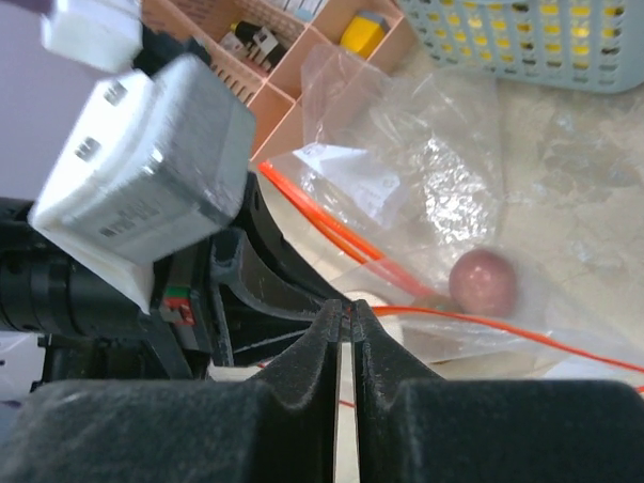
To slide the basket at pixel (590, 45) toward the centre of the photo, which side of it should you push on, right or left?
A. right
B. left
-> A
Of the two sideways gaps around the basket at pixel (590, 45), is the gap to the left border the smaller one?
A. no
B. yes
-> A
